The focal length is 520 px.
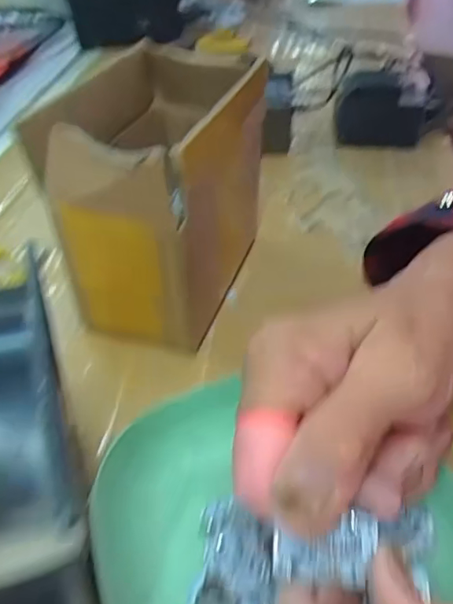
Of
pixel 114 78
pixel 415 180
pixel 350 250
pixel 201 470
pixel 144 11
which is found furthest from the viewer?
pixel 144 11

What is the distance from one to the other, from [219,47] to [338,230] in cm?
39.5

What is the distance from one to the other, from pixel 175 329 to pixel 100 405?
0.060 m

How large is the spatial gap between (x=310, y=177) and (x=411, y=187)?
87mm

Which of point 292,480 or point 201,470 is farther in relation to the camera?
point 201,470

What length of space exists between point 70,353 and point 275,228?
18.3 centimetres

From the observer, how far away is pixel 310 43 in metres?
0.691

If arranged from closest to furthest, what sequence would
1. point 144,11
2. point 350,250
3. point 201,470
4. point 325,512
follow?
point 325,512 < point 201,470 < point 350,250 < point 144,11

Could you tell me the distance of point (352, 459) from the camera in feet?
0.498

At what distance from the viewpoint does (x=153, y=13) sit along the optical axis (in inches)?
25.95

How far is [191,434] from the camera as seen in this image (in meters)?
0.244

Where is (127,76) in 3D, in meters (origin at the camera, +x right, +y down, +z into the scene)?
(-0.055, -0.125, 0.295)

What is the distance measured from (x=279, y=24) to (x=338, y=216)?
0.420 metres

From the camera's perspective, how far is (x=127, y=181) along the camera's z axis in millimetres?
226

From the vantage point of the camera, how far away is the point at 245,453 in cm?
16.5

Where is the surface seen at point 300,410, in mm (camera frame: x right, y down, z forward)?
(24, 35, 167)

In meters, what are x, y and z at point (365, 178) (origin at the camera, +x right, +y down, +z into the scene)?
(0.120, -0.106, 0.452)

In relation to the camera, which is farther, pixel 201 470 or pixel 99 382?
pixel 99 382

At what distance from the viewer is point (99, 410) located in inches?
11.51

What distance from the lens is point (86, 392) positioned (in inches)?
11.55

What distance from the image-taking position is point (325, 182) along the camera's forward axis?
0.448 metres

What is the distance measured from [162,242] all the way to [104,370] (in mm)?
93
